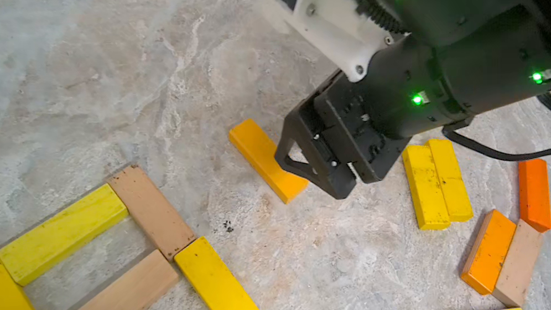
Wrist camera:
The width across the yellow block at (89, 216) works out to 3.2 cm.
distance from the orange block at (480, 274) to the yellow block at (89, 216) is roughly 35.6 cm
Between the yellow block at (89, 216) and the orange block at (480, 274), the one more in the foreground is the yellow block.
